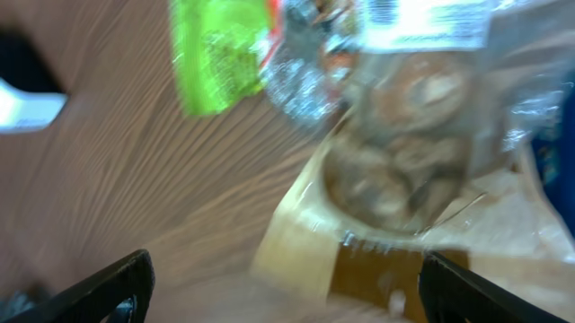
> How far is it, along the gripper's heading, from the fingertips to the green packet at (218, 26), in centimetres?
Something like 13.2 centimetres.
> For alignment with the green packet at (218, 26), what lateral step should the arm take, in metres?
0.043 metres to the left.
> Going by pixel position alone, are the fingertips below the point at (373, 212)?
Yes.
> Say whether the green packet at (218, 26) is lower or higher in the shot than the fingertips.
In the shot, the green packet at (218, 26) appears higher than the fingertips.
